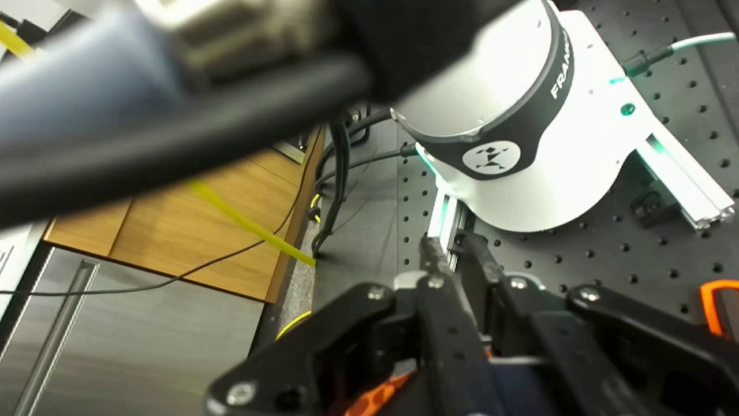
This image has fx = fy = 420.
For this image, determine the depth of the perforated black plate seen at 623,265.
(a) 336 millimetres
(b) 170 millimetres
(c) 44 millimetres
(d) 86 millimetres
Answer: (a) 336 millimetres
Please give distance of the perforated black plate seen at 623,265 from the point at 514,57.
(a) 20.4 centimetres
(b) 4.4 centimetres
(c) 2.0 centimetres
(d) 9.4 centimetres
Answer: (a) 20.4 centimetres
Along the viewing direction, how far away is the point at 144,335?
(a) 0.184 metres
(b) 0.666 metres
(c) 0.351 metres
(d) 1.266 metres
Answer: (d) 1.266 metres
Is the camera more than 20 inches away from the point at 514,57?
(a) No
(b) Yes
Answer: (a) No
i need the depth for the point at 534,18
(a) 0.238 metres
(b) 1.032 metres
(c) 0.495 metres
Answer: (a) 0.238 metres
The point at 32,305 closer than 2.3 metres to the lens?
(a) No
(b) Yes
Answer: (b) Yes
